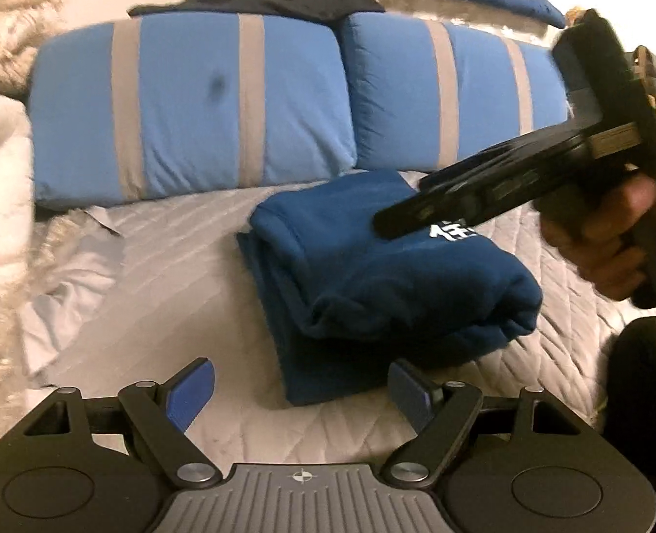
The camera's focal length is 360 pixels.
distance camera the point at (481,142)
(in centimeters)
about 65.4 centimeters
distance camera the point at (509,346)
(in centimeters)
about 31.5 centimeters
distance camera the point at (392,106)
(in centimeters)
about 60.4 centimeters
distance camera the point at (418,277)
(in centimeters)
about 26.5 centimeters
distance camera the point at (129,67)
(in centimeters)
about 42.8 centimeters
